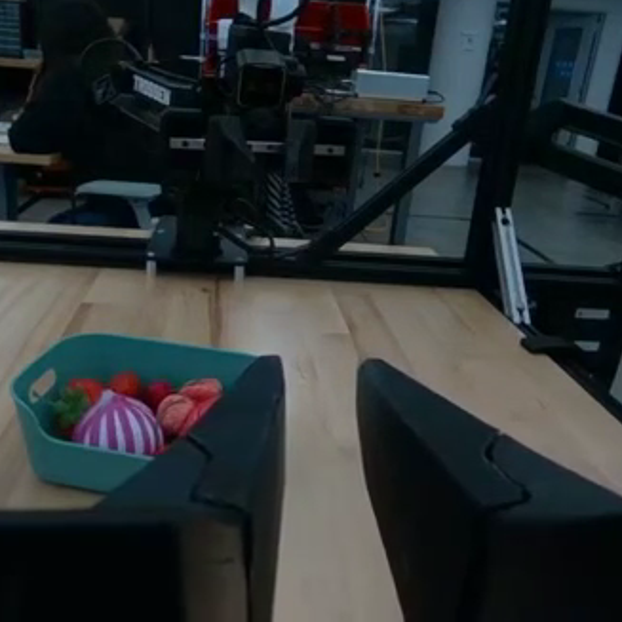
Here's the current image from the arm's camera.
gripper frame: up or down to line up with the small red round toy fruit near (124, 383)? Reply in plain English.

In the gripper frame, pointing straight at the small red round toy fruit near (124, 383) requires the gripper to move down.

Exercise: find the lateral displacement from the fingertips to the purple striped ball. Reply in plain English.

The lateral offset of the purple striped ball from the gripper fingertips is 3.9 inches left.

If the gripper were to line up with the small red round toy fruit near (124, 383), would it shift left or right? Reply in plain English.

Compared with the jaws, the small red round toy fruit near (124, 383) is off to the left.

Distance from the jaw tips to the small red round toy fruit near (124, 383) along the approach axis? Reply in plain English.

For the fingertips to be even with the small red round toy fruit near (124, 383), the arm must advance 10.9 inches.

